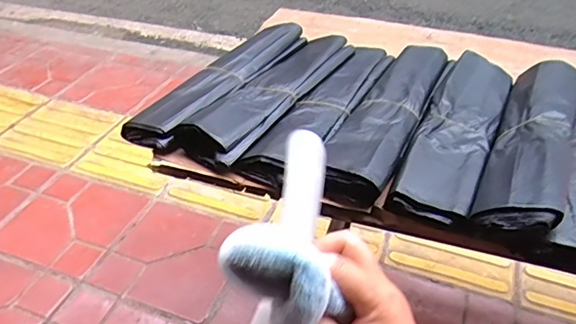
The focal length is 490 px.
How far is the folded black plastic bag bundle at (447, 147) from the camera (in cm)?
62.8
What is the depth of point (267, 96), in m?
0.68
